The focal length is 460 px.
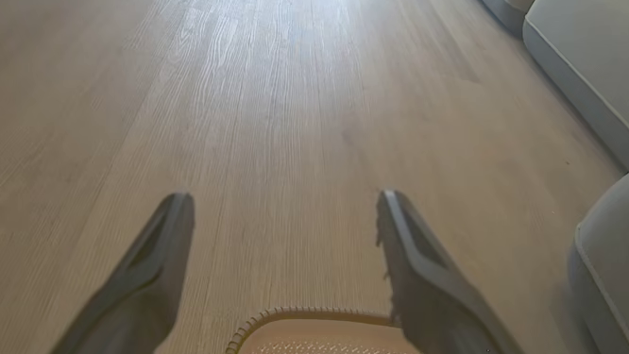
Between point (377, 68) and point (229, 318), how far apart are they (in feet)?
2.917

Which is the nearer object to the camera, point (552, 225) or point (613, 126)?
point (552, 225)

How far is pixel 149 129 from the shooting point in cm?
83.9

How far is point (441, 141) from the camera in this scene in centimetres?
110.2

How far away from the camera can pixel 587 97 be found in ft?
4.437

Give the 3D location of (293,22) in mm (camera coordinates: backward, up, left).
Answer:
(-1370, 473, 67)

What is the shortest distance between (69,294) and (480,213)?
0.736 m

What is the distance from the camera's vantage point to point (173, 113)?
89.1 centimetres

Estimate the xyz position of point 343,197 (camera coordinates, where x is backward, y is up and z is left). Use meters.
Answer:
(-0.855, -0.037, -0.051)

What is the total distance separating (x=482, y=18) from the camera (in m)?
1.929

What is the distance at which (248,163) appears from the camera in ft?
2.780

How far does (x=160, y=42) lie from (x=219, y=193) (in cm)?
49.9

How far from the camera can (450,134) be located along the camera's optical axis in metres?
1.133

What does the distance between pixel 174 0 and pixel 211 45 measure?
0.823ft

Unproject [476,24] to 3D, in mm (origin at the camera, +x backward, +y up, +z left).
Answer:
(-1851, 624, -654)

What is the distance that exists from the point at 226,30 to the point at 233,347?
0.958 metres

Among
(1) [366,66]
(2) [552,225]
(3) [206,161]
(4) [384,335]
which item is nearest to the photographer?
(4) [384,335]

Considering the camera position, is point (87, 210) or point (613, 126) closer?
point (87, 210)

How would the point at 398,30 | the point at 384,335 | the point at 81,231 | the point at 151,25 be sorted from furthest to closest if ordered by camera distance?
1. the point at 398,30
2. the point at 151,25
3. the point at 81,231
4. the point at 384,335

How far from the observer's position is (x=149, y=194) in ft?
2.386

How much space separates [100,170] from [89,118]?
5.33 inches

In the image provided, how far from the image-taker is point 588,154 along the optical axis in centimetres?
126.8

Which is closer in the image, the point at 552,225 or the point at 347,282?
the point at 347,282
